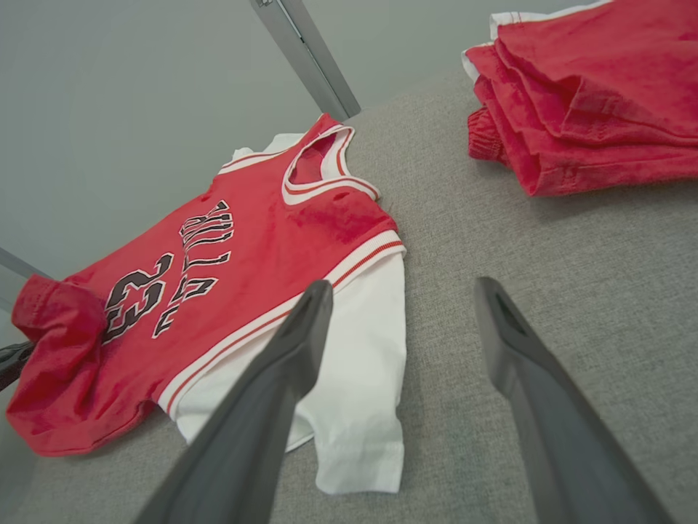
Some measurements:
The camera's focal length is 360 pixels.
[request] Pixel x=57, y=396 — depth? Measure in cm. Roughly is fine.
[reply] 27 cm
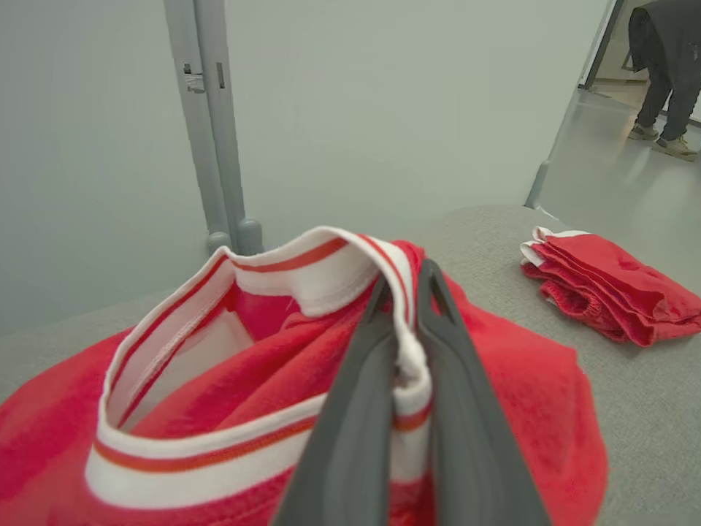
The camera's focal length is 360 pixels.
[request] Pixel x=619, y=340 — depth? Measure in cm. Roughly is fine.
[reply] 30 cm
